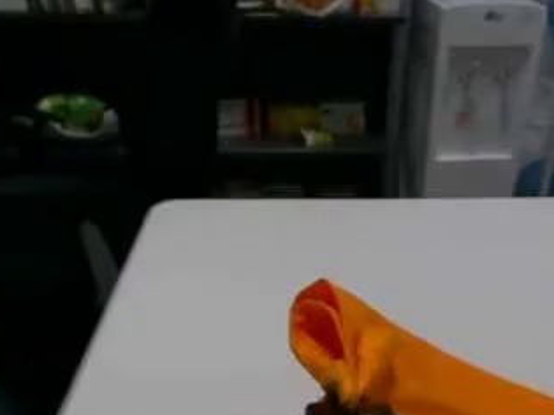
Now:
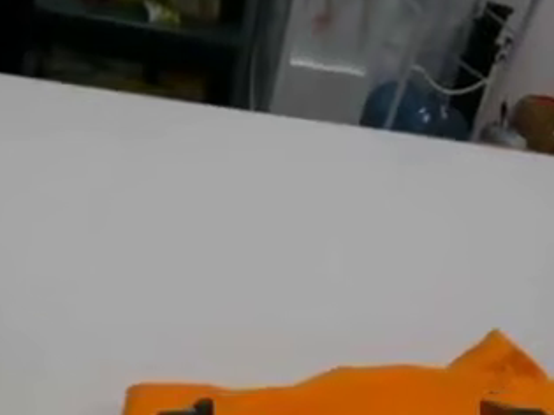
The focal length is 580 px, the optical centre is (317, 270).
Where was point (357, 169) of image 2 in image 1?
[528, 235]
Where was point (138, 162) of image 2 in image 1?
[334, 253]
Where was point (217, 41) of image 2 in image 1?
[367, 152]
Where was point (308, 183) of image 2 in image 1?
[484, 253]
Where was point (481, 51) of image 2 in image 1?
out of view
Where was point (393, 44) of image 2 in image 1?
[535, 125]
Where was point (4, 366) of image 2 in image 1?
out of view
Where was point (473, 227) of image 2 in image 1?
out of view
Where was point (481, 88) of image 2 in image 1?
out of view
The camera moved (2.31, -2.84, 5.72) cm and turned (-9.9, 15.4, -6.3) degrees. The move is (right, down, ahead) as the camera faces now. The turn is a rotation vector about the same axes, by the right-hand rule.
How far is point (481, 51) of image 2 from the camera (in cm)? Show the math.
Same point in image 1: out of view, so can't triangulate
Estimated depth ~ 194.0 cm
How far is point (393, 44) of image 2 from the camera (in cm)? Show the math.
Same point in image 1: (535, 125)
Lens distortion: small
Corrected for the turn = (535, 125) rotated by (9.9, -15.4, 6.3) degrees = (396, 43)
Shift in x = 396 - 393 = 3 px, too small to triangulate
Estimated depth ~ 189.0 cm
